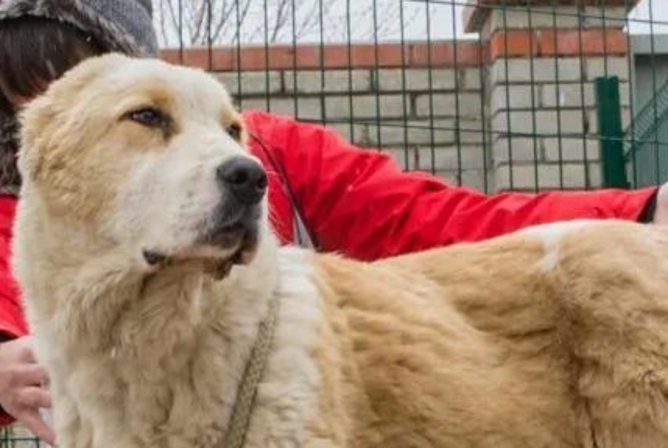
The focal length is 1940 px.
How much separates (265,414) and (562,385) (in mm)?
652

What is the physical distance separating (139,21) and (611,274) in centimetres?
114

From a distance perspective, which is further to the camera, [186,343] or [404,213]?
[404,213]

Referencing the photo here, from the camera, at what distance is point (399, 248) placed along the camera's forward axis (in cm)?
425

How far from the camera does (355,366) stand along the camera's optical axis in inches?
137

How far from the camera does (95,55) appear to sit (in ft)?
13.1

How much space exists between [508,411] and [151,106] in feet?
2.87

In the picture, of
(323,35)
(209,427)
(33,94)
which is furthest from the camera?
(323,35)

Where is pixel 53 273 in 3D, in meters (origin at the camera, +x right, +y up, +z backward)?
(-0.47, -0.08, -3.32)

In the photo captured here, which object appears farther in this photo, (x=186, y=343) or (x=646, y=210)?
(x=646, y=210)

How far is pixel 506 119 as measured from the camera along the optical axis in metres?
7.25

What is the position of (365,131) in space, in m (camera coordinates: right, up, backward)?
(0.12, 0.35, -7.43)

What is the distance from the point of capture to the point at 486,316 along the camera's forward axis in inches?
144

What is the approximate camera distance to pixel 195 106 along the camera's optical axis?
327 cm

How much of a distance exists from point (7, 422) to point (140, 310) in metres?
0.80

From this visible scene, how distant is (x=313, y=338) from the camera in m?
3.38

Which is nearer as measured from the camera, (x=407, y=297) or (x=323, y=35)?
(x=407, y=297)

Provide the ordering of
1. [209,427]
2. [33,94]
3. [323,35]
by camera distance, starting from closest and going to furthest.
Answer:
[209,427], [33,94], [323,35]

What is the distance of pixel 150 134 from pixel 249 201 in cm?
22

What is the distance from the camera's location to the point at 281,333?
3.35m

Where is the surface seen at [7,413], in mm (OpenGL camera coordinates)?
(-626, -365, -3781)

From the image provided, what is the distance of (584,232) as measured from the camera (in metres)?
3.73

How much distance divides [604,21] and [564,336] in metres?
3.72
